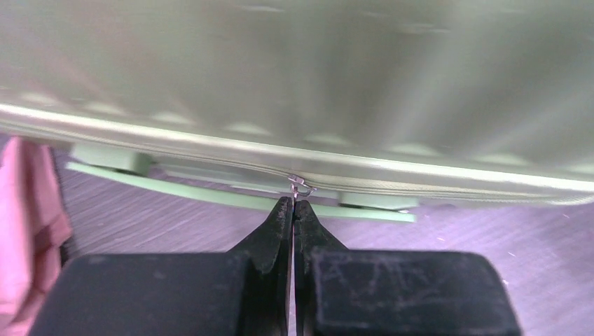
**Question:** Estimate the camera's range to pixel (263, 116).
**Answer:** The camera is 0.10 meters from pixel (263, 116).

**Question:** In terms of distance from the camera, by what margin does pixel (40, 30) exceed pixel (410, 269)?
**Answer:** That's about 0.05 meters.

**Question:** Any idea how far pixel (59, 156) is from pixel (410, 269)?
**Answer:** 0.36 meters

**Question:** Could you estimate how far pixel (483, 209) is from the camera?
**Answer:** Approximately 0.26 meters.

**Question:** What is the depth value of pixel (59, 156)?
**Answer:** Approximately 0.30 meters.

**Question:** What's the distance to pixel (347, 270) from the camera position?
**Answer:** The depth is 0.03 meters.

